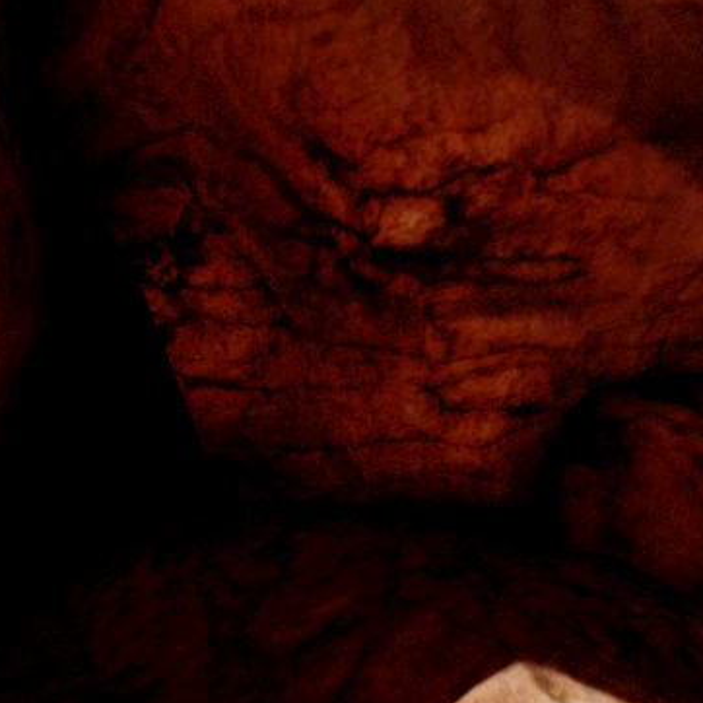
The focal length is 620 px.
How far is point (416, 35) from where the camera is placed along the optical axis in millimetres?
4922

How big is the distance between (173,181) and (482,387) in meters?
3.63

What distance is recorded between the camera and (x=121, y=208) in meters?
6.58

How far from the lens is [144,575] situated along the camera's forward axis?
21.2 ft

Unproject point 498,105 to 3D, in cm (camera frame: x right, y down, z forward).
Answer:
(125, -208, 509)

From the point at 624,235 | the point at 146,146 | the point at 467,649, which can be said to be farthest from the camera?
the point at 146,146

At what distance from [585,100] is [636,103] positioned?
1.71ft

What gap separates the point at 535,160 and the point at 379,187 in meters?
1.37

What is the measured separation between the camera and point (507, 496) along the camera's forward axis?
6.79 m

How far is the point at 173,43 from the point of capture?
5812 millimetres

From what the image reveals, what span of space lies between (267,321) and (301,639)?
305 cm

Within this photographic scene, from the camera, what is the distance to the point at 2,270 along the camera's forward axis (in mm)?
5004

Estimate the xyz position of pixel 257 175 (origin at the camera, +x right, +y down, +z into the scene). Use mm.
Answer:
(-862, -1679, 6020)

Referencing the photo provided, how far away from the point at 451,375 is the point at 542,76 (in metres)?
2.84

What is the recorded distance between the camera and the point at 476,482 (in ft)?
22.0

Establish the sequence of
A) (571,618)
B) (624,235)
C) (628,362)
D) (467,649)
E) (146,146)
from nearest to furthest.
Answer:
(467,649)
(571,618)
(624,235)
(146,146)
(628,362)

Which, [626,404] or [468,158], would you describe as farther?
[626,404]

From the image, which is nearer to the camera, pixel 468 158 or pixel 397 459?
pixel 468 158

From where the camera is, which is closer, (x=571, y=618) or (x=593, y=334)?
(x=571, y=618)

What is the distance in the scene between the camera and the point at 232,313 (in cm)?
669

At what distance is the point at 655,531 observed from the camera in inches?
228

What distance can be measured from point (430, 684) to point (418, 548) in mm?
1610

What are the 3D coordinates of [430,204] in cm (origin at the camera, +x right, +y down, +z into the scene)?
(71, -130, 539)
